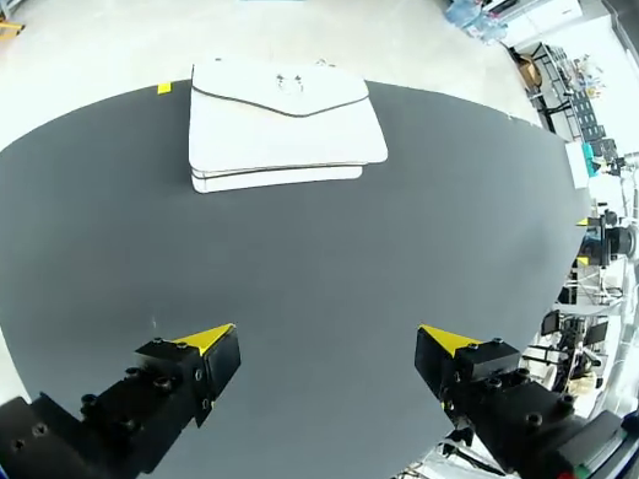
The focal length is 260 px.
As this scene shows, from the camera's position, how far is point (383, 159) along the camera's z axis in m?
0.260

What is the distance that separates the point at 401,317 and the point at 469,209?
9.52 inches

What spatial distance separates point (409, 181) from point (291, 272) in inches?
8.53

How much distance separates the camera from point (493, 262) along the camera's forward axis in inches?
17.59

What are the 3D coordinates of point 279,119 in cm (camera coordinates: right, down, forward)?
(-3.7, -10.8, 21.6)

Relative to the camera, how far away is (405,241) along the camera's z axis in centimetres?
34.9

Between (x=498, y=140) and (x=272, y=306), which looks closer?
(x=272, y=306)

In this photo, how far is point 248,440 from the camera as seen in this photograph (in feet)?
0.799

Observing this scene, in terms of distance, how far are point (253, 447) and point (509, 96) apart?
4048 millimetres

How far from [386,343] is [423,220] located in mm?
186

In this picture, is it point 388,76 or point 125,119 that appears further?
point 388,76

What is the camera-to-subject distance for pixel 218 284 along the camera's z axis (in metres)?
0.251

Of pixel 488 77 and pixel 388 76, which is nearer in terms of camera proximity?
pixel 388 76

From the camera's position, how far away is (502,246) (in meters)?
0.466

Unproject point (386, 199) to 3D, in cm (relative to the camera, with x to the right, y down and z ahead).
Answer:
(9.1, -5.4, 34.0)

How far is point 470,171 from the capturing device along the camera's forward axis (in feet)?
1.412

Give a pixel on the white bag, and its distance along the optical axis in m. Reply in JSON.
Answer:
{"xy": [280, 124], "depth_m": 0.216}

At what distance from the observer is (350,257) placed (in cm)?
31.2
